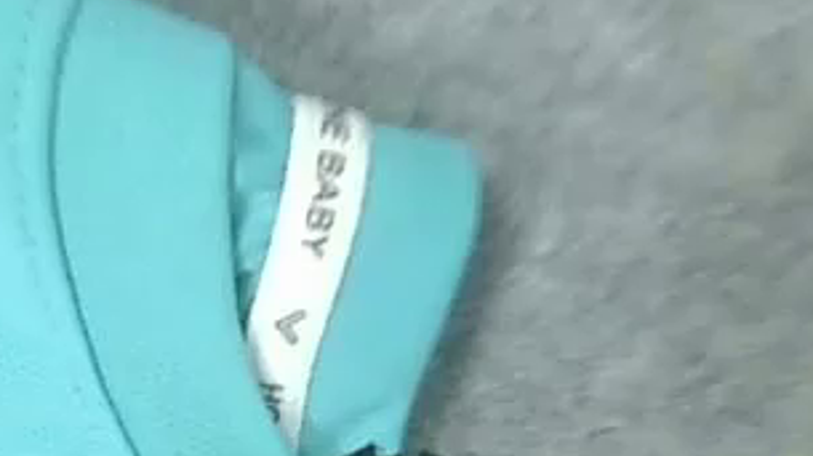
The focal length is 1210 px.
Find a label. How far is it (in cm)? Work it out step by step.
Pixel: (302, 273)
Edges: (274, 412), (336, 109)
Span in the image = √((336 - 274)² + (412 - 109)²) = 309 px
Actual span ≈ 4.1 cm
Depth = focal length × actual span / span in the image = 1210 × 4.1 / 309 = 16.1 cm
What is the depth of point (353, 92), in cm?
16.5
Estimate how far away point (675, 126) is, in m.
0.17
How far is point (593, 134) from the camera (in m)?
0.17
